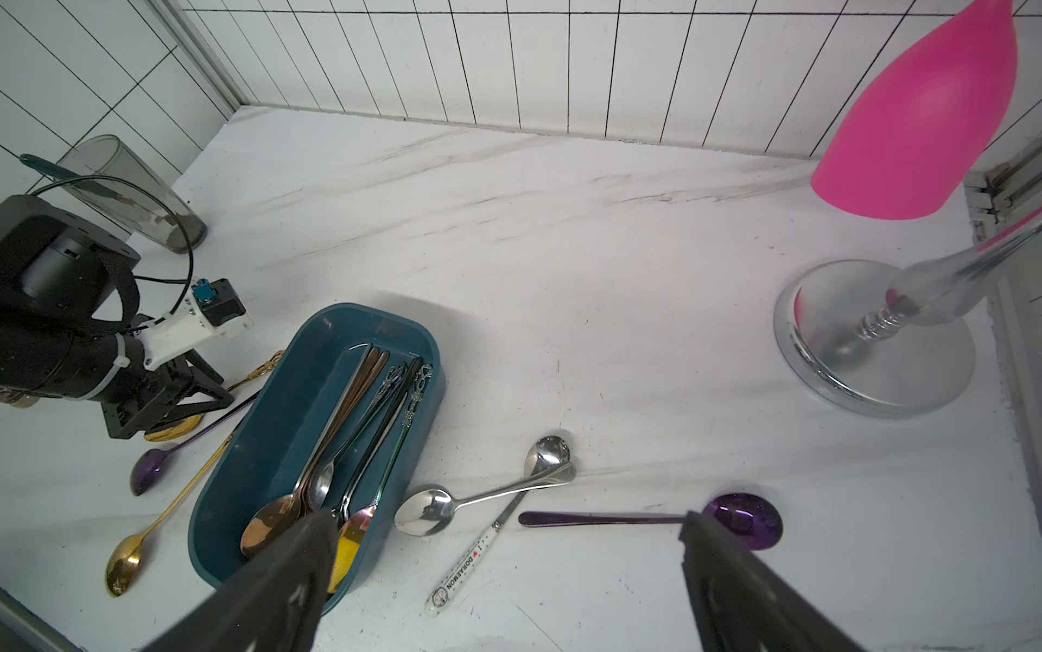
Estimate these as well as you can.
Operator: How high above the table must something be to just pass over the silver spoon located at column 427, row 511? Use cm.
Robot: About 2.2 cm
